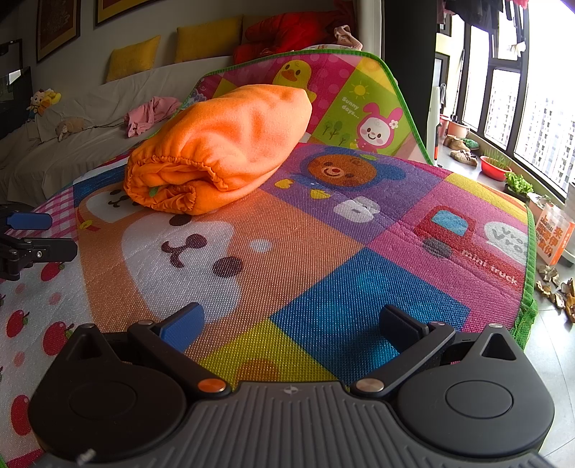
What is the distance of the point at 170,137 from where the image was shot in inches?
8.18

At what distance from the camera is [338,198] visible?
265mm

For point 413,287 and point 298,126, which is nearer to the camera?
point 413,287

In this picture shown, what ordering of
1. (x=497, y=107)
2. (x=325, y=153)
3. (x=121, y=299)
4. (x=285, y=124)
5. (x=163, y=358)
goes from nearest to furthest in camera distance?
(x=163, y=358) < (x=121, y=299) < (x=285, y=124) < (x=325, y=153) < (x=497, y=107)

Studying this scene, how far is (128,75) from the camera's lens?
1.194 meters

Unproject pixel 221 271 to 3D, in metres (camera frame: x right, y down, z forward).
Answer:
(-0.049, 0.020, 0.184)

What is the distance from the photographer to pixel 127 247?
204 millimetres

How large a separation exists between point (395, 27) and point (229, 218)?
1089 mm

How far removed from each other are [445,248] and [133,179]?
11.23 inches

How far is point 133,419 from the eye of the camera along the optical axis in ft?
0.130

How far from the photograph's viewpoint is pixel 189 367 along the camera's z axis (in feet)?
0.208

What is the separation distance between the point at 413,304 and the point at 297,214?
0.425 feet

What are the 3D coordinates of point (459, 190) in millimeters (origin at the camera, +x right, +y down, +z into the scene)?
(217, -68, 291)

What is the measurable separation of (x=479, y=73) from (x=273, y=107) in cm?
358.3

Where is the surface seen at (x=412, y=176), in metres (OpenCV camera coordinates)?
(0.154, -0.085, 0.308)

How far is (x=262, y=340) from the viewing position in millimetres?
141

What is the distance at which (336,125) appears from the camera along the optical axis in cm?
58.0

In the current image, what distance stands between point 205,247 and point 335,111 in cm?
50.1

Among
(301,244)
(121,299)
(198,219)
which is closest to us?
(121,299)

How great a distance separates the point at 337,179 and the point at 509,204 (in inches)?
9.82

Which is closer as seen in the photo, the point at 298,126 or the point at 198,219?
the point at 198,219

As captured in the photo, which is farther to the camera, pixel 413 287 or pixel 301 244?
pixel 301 244

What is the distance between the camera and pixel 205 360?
13.0cm
